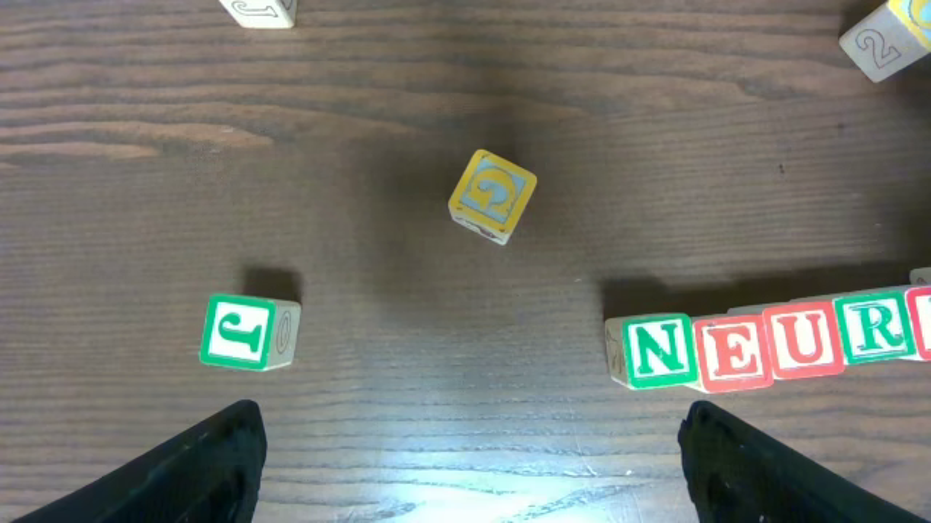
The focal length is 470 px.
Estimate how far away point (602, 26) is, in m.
0.245
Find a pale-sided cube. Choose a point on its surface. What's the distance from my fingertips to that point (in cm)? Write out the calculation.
Where the fingertips would meet: at (464, 429), depth: about 9.5 cm
Pale-sided cube: at (250, 326), depth: about 20.2 cm
Forward = object depth - fingertip depth = 20.2 - 9.5 = 10.7 cm
Right of the fingertips: about -9.3 cm
Down from the fingertips: about -0.7 cm
Total distance = sqrt(forward^2 + right^2 + down^2) = sqrt(10.7^2 + (-9.3)^2 + (-0.7)^2) = 14.2 cm
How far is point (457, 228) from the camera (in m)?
0.235
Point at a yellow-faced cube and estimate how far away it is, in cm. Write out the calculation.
Position in the image: (496, 186)
Edges: (474, 229), (508, 162)
Size in the image = sqrt((508 - 474)^2 + (229 - 162)^2) = 75 px
Physical size: about 3.3 cm
Depth = focal length * physical size / size in the image = 470 * 3.3 / 75 = 20.7 cm
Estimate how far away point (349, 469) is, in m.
0.224
